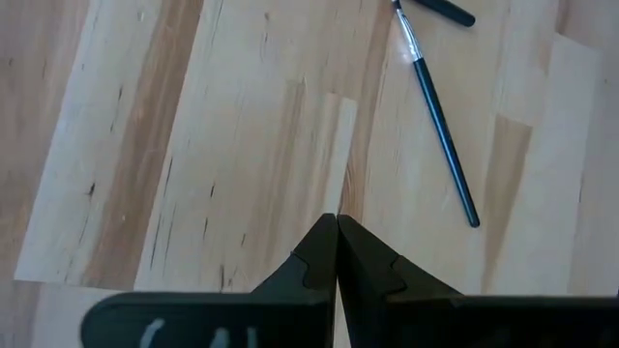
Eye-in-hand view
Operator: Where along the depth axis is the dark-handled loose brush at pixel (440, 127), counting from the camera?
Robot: Maybe 7.1 in.
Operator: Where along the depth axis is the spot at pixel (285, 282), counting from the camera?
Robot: Maybe 2.4 in.
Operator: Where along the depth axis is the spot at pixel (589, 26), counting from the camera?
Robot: Maybe 8.8 in.
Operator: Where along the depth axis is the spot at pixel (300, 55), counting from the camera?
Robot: Maybe 6.3 in.
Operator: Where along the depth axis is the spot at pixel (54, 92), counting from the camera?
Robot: Maybe 5.1 in.
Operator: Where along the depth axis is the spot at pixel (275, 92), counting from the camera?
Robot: Maybe 6.1 in.
